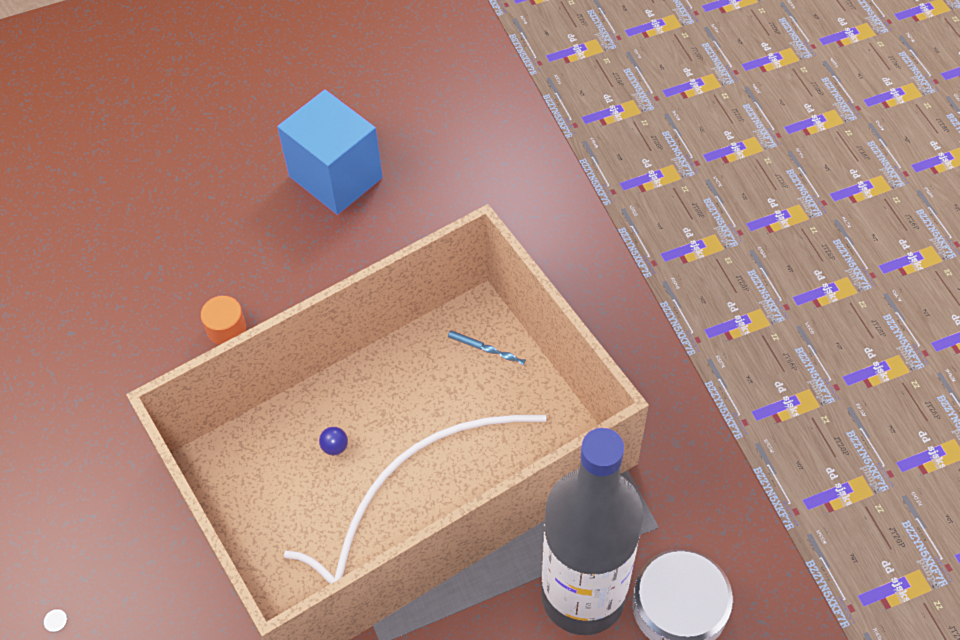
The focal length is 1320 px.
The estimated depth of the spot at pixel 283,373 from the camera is 127 cm.
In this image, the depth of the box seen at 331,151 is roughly 135 cm.
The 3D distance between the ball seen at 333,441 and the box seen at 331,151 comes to 31 cm.
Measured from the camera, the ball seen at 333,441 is 124 cm away.
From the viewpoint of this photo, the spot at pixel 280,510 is 123 cm away.
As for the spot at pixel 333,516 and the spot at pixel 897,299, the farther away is the spot at pixel 897,299.
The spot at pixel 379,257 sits 138 cm from the camera.
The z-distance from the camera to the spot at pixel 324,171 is 136 cm.
